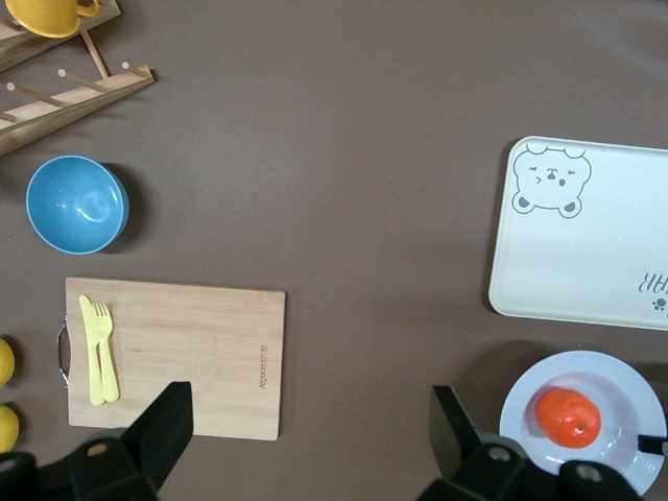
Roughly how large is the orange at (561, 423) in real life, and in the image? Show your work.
Actual span ≈ 8.2 cm
Edges: (548, 437), (587, 398)
Apparent span = √((587 - 548)² + (437 - 398)²) = 55 px
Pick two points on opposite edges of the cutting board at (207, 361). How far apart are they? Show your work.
Actual span ≈ 32.4 cm
Edges: (71, 352), (281, 366)
Apparent span = √((281 - 71)² + (366 - 352)²) = 210 px
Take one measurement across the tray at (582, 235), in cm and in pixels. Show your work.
Actual span ≈ 26.7 cm
Edges: (577, 321), (593, 143)
Apparent span = √((593 - 577)² + (321 - 143)²) = 179 px
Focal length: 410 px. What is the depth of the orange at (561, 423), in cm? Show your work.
Depth = focal length × actual span / apparent span = 410 × 8.2 / 55 = 61.1 cm
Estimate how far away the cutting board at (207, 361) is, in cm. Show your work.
Depth = focal length × actual span / apparent span = 410 × 32.4 / 210 = 63.3 cm
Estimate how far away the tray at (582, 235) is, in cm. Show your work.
Depth = focal length × actual span / apparent span = 410 × 26.7 / 179 = 61.2 cm
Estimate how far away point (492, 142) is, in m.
0.589
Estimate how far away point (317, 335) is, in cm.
62.6
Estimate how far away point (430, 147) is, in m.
0.591
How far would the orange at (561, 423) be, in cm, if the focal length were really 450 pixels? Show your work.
Depth = focal length × actual span / apparent span = 450 × 8.2 / 55 = 67.1 cm
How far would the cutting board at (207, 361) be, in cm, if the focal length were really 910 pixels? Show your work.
Depth = focal length × actual span / apparent span = 910 × 32.4 / 210 = 140.4 cm
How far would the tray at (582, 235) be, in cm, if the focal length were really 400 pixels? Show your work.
Depth = focal length × actual span / apparent span = 400 × 26.7 / 179 = 59.7 cm
